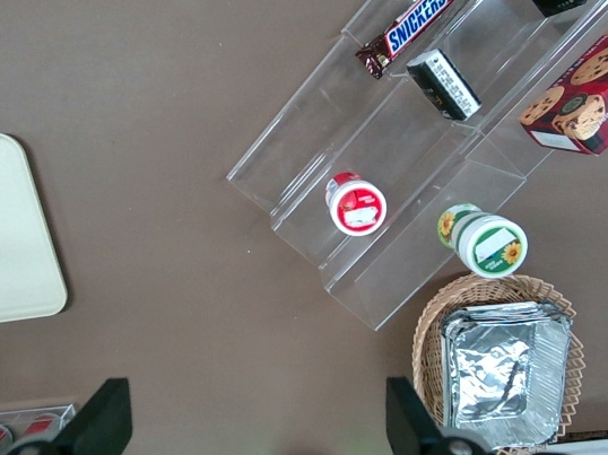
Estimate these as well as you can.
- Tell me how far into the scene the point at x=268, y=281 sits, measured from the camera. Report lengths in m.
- Somewhere near 0.641 m.
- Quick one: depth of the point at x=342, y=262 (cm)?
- I'd say 60.9 cm.
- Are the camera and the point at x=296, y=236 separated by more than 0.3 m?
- yes
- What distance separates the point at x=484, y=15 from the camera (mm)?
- About 551 mm.
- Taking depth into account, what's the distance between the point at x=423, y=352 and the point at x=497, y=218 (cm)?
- About 32.5 cm, straight-line.
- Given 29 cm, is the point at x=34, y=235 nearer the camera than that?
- no
